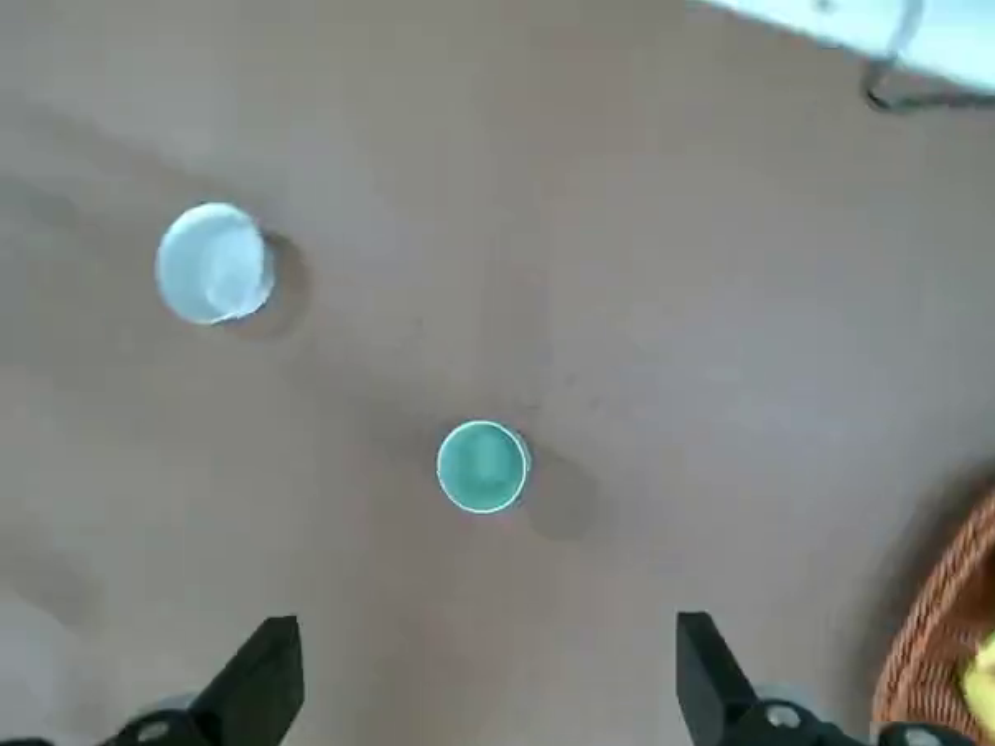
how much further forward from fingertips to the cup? 43.9cm.
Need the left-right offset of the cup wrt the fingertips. Left 3.8cm.
